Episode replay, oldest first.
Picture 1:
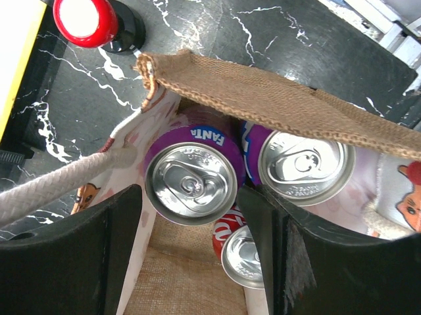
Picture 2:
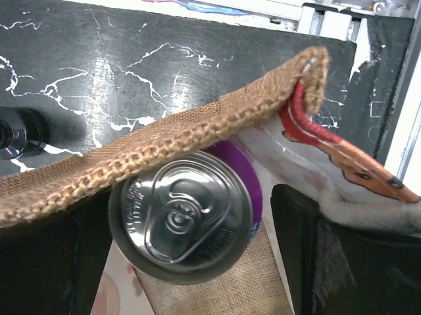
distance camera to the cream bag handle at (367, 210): 6.5 cm.
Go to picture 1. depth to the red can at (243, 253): 16.4 cm.
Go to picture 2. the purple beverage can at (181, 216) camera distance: 9.2 cm.
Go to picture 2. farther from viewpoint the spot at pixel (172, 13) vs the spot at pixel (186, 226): The spot at pixel (172, 13).
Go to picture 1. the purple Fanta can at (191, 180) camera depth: 14.8 cm.
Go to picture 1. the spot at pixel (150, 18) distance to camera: 22.3 cm.
